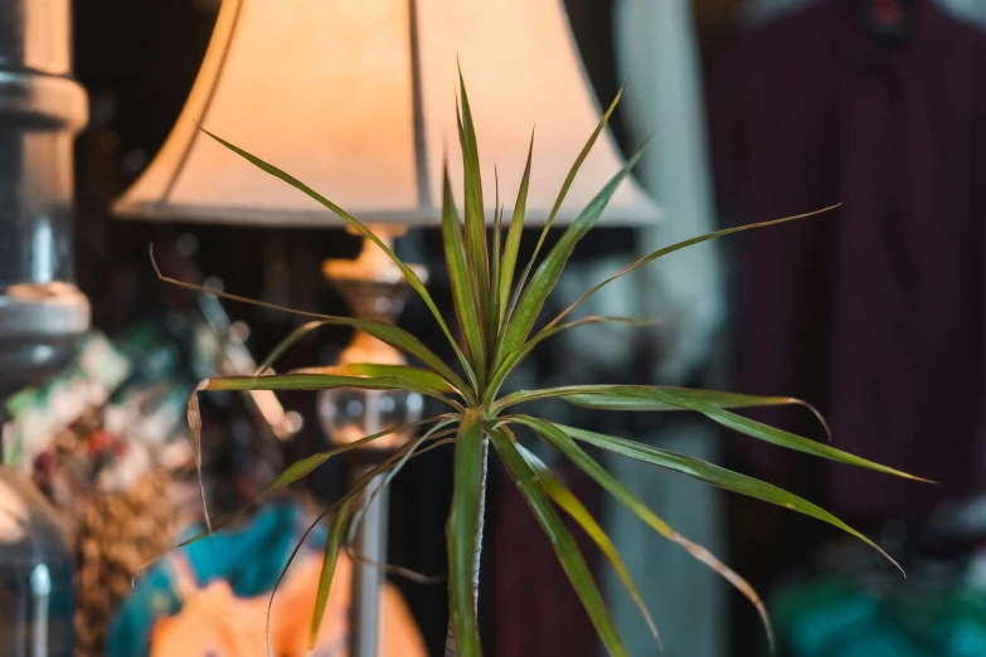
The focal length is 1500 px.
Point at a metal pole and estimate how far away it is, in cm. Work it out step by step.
Pixel: (372, 553)
Edge pixels: (364, 656), (377, 394)
Apparent span = √((377 − 364)² + (656 − 394)²) = 262 px
Actual span ≈ 22.1 cm
Depth = focal length × actual span ÷ apparent span = 1500 × 22.1 ÷ 262 = 126.5 cm
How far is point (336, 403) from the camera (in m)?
1.29
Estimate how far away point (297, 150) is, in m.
1.15
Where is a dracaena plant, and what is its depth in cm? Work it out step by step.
Pixel: (499, 421)
Edge pixels: (215, 137), (889, 559)
Apparent span = √((889 − 215)² + (559 − 137)²) = 795 px
Actual span ≈ 49.5 cm
Depth = focal length × actual span ÷ apparent span = 1500 × 49.5 ÷ 795 = 93.4 cm
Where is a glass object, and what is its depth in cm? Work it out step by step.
Pixel: (368, 414)
Edge pixels: (319, 415), (419, 414)
Apparent span = √((419 − 319)² + (415 − 414)²) = 100 px
Actual span ≈ 8.7 cm
Depth = focal length × actual span ÷ apparent span = 1500 × 8.7 ÷ 100 = 130.5 cm
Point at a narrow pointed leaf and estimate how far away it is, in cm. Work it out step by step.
Pixel: (715, 477)
Edge pixels: (559, 424), (902, 570)
Apparent span = √((902 − 559)² + (570 − 424)²) = 373 px
Actual span ≈ 22.5 cm
Depth = focal length × actual span ÷ apparent span = 1500 × 22.5 ÷ 373 = 90.5 cm
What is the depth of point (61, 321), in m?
1.26
